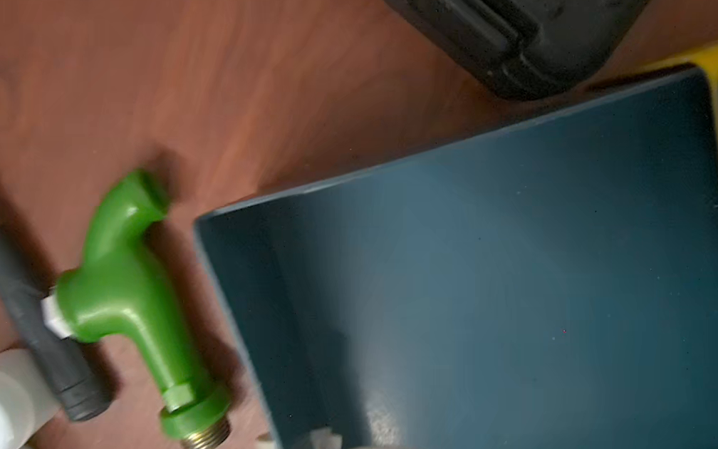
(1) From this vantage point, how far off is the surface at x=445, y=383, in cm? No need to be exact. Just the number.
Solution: 21
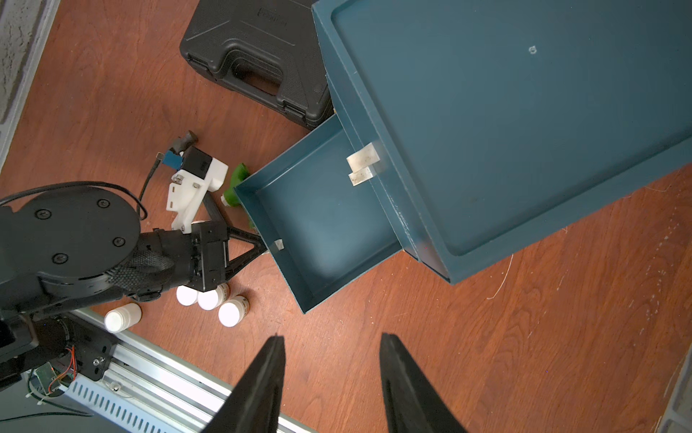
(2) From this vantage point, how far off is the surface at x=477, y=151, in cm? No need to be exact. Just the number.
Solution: 14
